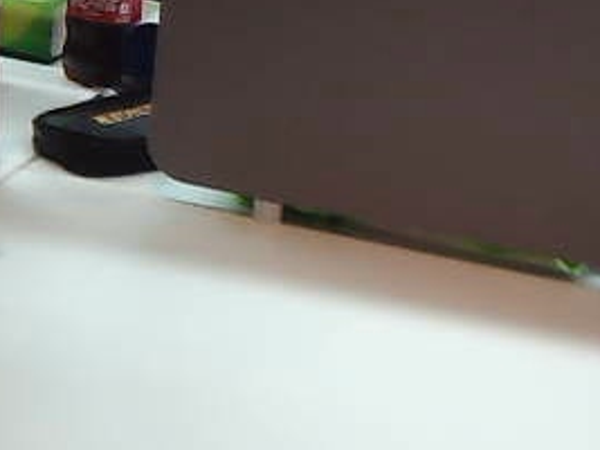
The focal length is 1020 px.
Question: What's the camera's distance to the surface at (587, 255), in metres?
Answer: 0.812 m

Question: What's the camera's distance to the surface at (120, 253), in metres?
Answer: 0.767 m

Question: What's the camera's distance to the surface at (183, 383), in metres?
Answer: 0.615 m

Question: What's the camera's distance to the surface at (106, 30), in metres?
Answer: 1.075 m

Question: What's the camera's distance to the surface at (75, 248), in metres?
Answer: 0.761 m

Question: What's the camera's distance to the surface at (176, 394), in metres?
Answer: 0.604 m

